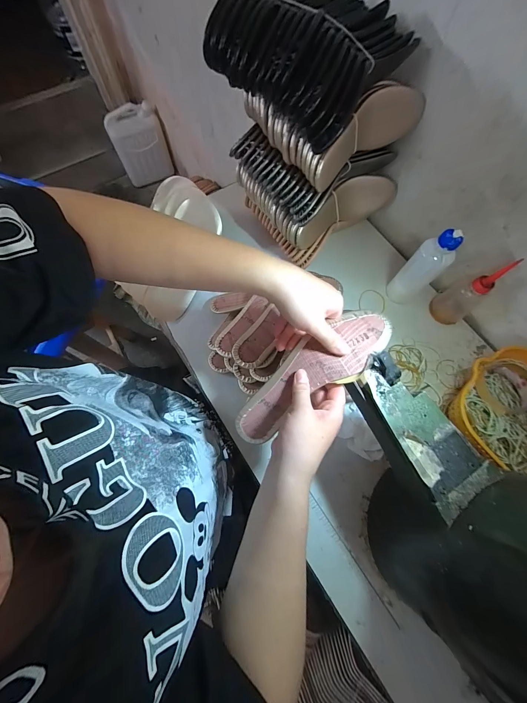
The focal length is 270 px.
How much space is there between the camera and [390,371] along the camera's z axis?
338 mm

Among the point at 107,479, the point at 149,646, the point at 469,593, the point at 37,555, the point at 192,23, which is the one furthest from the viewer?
the point at 192,23

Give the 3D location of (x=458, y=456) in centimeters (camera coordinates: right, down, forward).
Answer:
(21.9, 11.8, 30.7)

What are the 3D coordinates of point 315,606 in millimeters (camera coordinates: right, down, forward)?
(153, 746, 801)

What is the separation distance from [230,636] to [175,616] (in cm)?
9.6

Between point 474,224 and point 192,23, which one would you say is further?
point 192,23

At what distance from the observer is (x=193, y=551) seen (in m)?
0.238

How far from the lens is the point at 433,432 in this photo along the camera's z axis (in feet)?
1.038

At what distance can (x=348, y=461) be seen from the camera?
47.6 centimetres

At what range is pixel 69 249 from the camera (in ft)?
0.799

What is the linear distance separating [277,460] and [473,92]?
53.4cm

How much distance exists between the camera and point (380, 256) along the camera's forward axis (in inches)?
22.93

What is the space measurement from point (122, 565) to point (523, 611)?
289 millimetres

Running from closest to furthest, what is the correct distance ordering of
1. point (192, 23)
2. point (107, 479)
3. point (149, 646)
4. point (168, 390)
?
point (149, 646), point (107, 479), point (168, 390), point (192, 23)

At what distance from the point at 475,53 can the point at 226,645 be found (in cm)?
71.1

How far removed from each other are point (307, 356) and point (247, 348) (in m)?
0.132

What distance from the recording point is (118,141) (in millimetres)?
1416

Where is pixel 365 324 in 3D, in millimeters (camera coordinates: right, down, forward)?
(133, -35, 354)

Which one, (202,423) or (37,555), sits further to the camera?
(202,423)

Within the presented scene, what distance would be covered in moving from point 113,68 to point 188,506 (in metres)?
2.030

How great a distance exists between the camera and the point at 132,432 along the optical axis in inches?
9.74

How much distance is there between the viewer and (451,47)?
36.2cm

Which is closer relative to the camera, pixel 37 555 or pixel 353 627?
pixel 37 555
